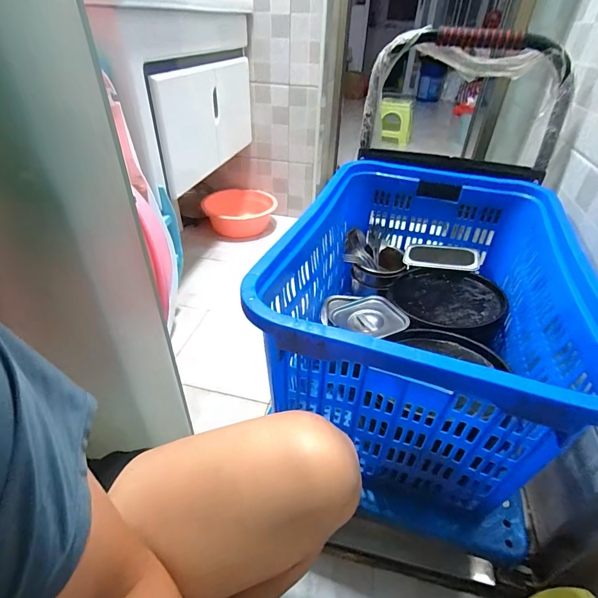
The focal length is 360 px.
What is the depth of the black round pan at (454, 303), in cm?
79.0
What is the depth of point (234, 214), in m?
1.58
